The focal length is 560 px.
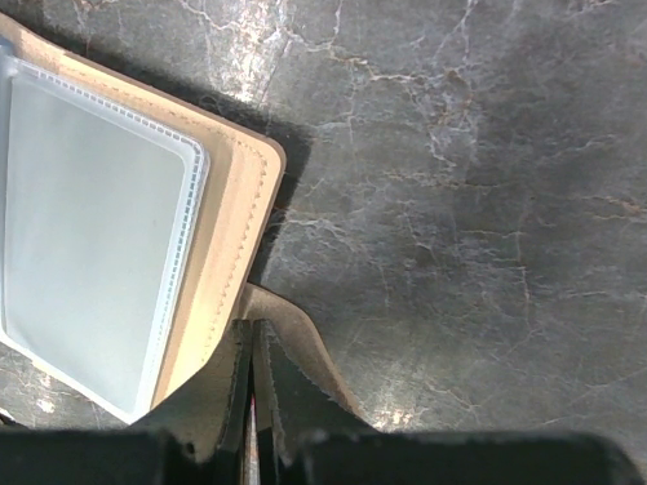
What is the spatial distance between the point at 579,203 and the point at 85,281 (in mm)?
122

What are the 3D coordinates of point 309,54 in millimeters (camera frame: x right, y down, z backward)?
(-3, -40, -121)

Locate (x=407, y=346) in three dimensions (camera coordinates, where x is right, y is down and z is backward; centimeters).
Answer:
(2.1, 2.6, -14.3)

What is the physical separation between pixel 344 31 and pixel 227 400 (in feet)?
0.254

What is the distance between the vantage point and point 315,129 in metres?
0.127

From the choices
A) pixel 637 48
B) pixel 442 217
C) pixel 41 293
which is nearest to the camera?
pixel 637 48

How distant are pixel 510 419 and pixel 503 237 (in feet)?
0.162

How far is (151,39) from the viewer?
12.7 centimetres

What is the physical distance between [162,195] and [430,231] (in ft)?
0.209

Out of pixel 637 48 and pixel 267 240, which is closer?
pixel 637 48

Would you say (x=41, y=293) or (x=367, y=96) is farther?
(x=41, y=293)

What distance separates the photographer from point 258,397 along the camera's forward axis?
0.296 ft

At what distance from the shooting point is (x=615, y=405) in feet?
0.443

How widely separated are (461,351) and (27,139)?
12.2 cm

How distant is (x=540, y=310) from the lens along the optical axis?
131 millimetres

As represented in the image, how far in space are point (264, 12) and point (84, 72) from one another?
47mm

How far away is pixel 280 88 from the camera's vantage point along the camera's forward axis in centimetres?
12.5

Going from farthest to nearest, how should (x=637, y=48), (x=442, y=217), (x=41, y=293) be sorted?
(x=41, y=293), (x=442, y=217), (x=637, y=48)

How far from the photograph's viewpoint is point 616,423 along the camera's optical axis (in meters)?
0.137

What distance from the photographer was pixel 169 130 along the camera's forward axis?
127 millimetres

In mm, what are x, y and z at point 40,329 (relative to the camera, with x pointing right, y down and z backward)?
(-86, 27, -161)

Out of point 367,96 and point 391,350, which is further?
point 391,350

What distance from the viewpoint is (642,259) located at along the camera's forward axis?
4.77 inches
